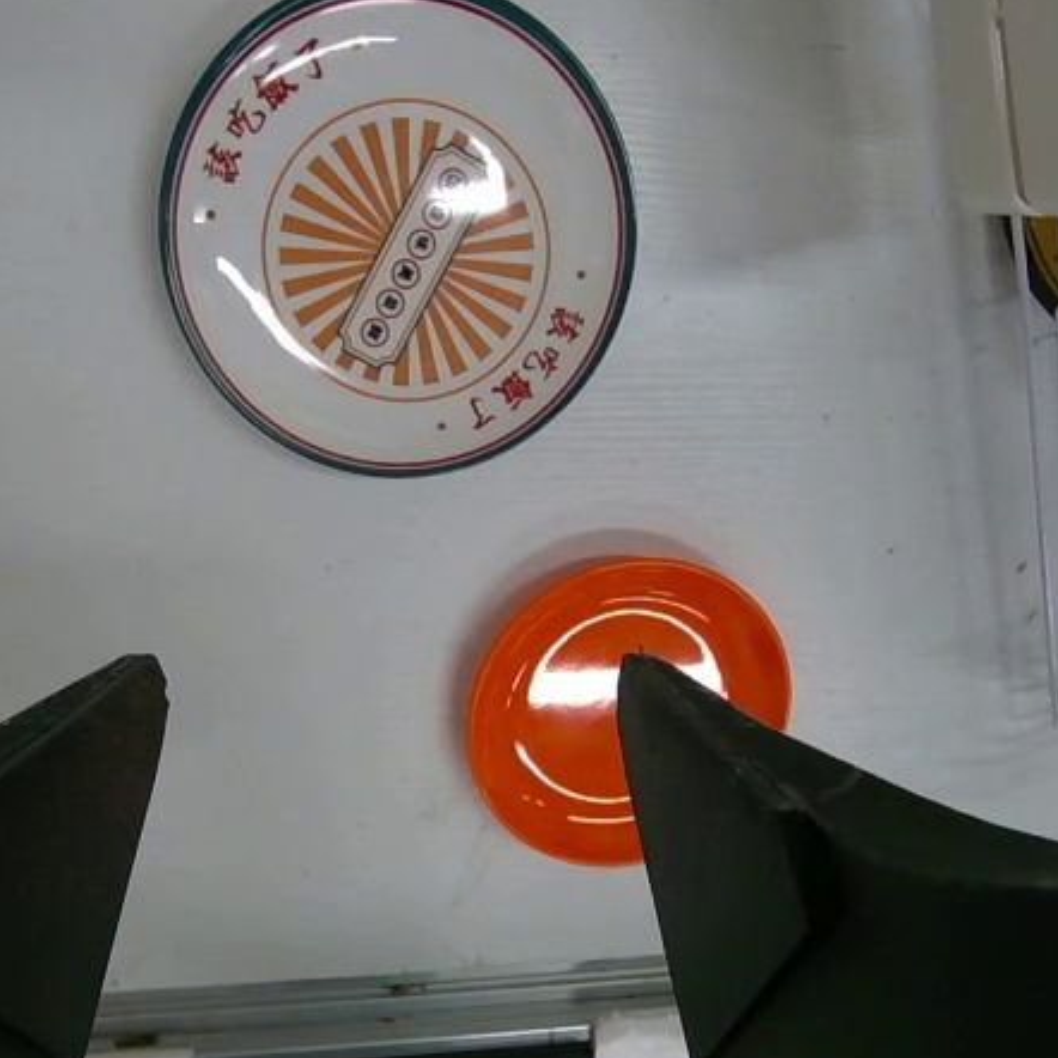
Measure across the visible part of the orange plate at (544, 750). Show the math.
Actual span ≈ 14.8 cm
Edges: (495, 816), (738, 589)
Span in the image = √((738 - 495)² + (816 - 589)²) = 333 px
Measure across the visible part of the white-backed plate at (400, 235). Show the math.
Actual span ≈ 17.7 cm
Edges: (161, 229), (633, 229)
Span in the image = 633 - 161 = 472 px
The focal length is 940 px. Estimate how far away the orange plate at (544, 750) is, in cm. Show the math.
Distance = focal length · actual span / span in the image = 940 · 14.8 / 333 = 41.8 cm
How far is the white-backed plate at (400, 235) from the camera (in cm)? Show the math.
Distance = focal length · actual span / span in the image = 940 · 17.7 / 472 = 35.2 cm
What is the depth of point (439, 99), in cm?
34.5
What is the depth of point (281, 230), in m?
0.351
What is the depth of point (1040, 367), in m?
0.415
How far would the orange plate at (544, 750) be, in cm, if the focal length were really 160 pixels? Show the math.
Distance = focal length · actual span / span in the image = 160 · 14.8 / 333 = 7.1 cm
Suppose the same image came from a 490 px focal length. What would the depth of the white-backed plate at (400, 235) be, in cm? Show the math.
Distance = focal length · actual span / span in the image = 490 · 17.7 / 472 = 18.4 cm
